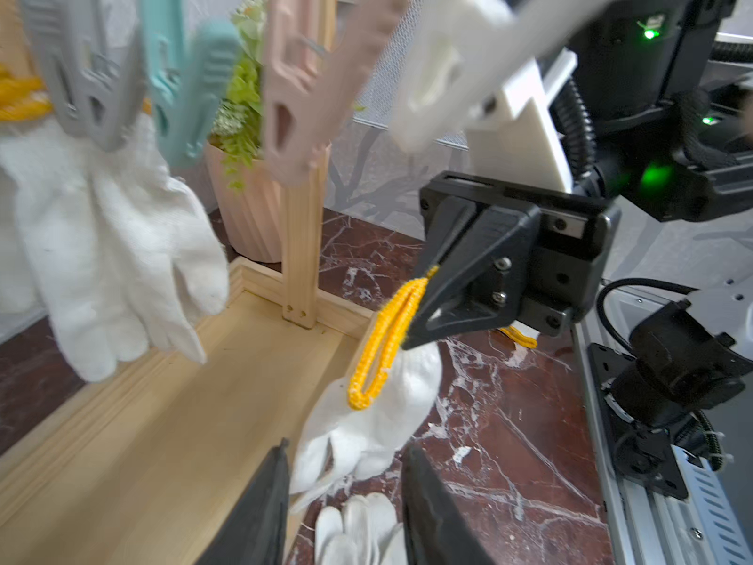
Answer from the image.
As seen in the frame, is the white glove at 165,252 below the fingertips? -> nope
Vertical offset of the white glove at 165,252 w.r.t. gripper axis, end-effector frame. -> up 11 mm
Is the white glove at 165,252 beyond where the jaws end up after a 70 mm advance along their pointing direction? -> yep
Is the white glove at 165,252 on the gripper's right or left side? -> left
